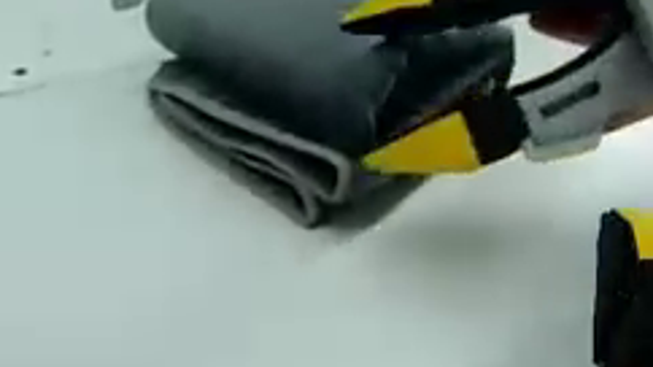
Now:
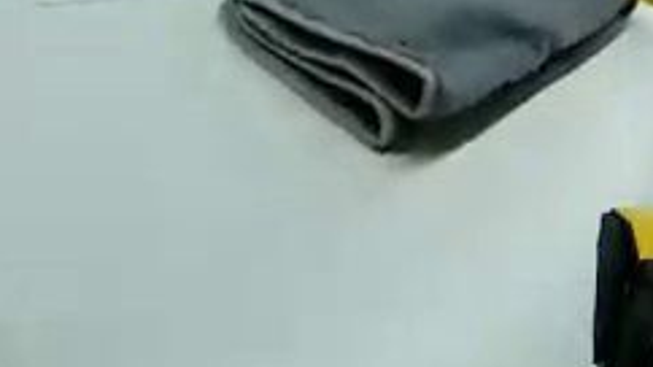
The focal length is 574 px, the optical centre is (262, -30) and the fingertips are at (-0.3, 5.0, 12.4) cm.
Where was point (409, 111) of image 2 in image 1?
[328, 189]
